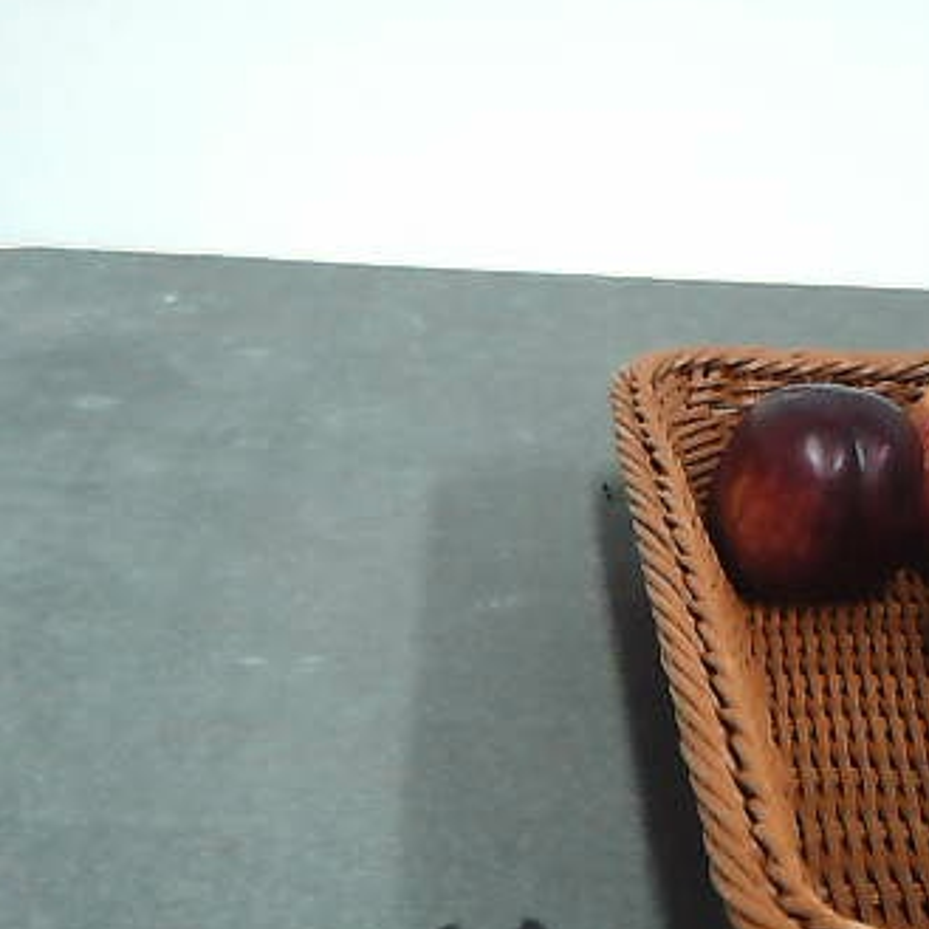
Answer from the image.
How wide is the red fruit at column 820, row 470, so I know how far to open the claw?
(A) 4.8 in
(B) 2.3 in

(B) 2.3 in

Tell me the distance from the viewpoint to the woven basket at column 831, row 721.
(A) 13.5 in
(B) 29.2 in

(A) 13.5 in

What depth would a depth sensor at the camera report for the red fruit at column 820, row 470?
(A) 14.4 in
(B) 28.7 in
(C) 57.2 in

(A) 14.4 in

